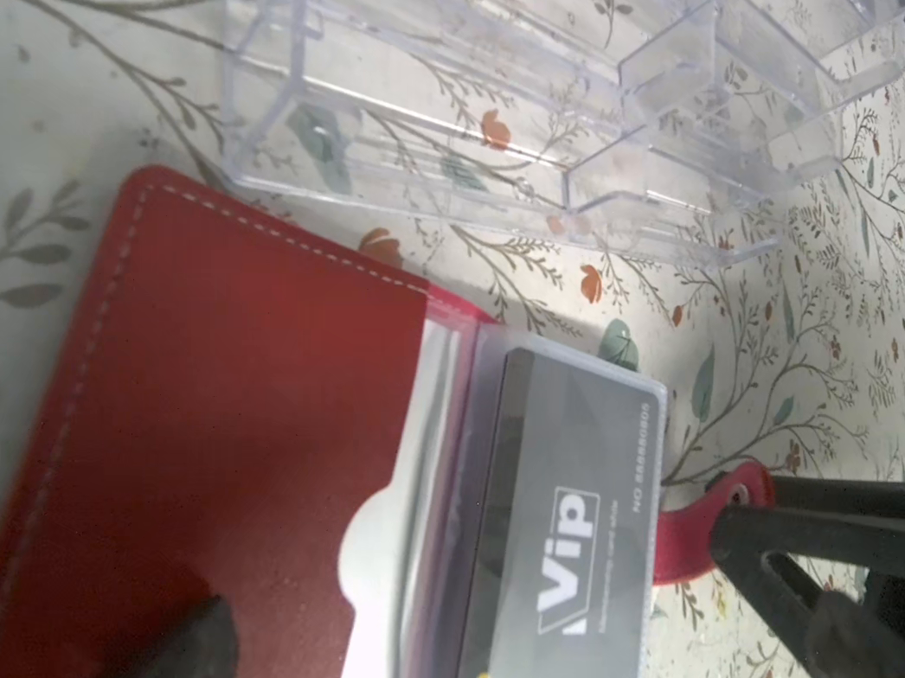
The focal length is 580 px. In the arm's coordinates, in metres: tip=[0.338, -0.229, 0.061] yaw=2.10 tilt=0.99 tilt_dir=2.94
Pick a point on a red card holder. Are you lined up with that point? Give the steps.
Red card holder: pixel (210, 454)
Spot straight below the gripper: (375, 575)
Offset right in the picture: about -0.038 m
Offset up in the picture: about 0.026 m
Picture right, in the arm's axes = (cos(yaw), sin(yaw)) = (cos(2.10), sin(2.10)) = (-0.505, 0.863)
Picture up, in the arm's axes = (-sin(yaw), cos(yaw)) = (-0.863, -0.505)
Move = offset right * picture right + offset up * picture up = -0.038 * (-0.505, 0.863) + 0.026 * (-0.863, -0.505) = (-0.003, -0.046) m
New position = tip + move = (0.338, -0.229) + (-0.003, -0.046) = (0.335, -0.275) m
Length of the move = sqrt((-0.003)^2 + (-0.046)^2) = 0.046 m
Lined up (within 0.02 m)? 0.046 >= 0.02, so no
